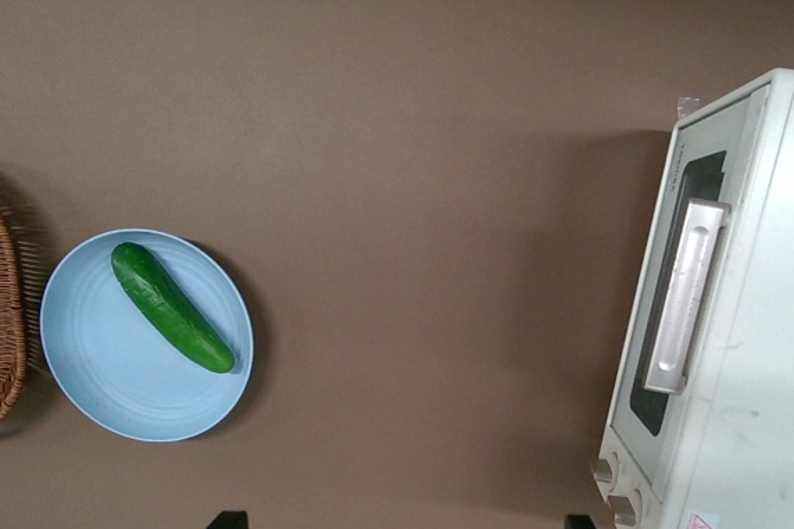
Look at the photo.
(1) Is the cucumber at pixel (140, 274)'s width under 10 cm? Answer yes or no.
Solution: yes
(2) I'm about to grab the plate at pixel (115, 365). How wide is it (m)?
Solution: 0.229
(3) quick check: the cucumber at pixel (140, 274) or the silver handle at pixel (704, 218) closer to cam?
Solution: silver handle
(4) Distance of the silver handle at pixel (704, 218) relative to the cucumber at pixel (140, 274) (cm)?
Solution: 50.9
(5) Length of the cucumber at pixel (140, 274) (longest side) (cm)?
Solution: 16.1
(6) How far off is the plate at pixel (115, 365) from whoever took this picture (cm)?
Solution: 58.6
